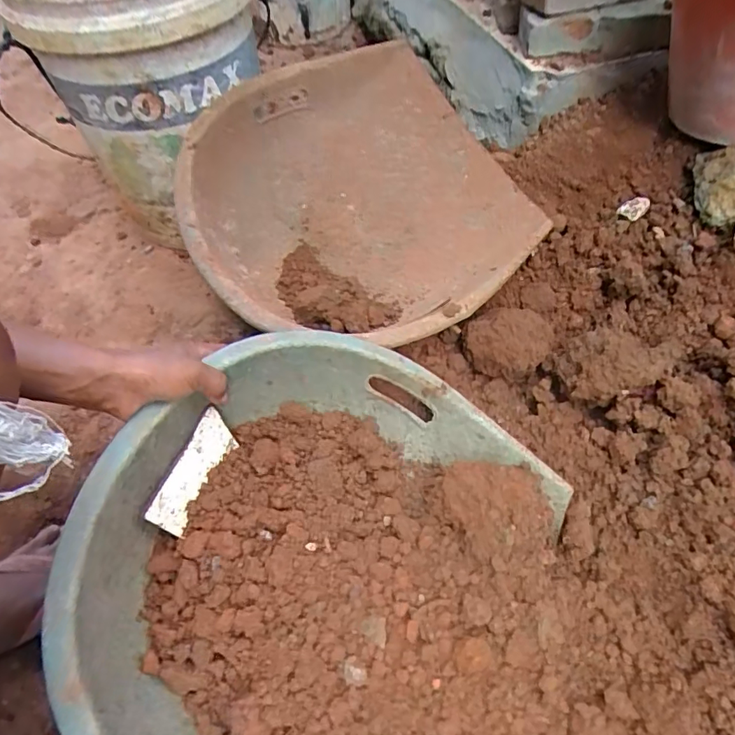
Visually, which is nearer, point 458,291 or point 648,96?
point 458,291

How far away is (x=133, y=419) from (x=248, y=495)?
0.434 ft

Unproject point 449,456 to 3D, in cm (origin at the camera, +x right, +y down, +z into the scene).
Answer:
(9.2, 9.9, 56.8)

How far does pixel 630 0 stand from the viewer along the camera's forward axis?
2.523 ft

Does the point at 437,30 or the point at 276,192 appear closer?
the point at 276,192

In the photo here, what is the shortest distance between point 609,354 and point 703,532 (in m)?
0.186

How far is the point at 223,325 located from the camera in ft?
2.375

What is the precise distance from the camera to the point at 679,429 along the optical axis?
19.88 inches

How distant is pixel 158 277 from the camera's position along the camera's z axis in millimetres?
809

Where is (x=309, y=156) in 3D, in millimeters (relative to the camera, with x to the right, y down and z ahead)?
(-84, -308, 743)

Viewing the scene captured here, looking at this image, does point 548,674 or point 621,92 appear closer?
point 548,674

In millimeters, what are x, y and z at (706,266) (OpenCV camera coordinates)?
(400, -119, 602)

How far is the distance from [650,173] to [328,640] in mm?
690

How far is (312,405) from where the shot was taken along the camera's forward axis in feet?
1.928

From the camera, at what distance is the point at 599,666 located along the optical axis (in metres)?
0.416

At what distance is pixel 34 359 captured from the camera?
16.19 inches

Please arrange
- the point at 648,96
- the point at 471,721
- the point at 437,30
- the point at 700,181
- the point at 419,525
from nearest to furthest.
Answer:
1. the point at 471,721
2. the point at 419,525
3. the point at 700,181
4. the point at 648,96
5. the point at 437,30

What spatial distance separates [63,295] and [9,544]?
0.387m

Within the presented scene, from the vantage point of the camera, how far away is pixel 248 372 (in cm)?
52.4

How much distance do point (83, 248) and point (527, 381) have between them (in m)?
0.725

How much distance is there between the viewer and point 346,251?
739mm

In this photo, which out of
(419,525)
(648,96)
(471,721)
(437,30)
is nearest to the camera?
(471,721)

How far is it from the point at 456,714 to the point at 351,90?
734mm
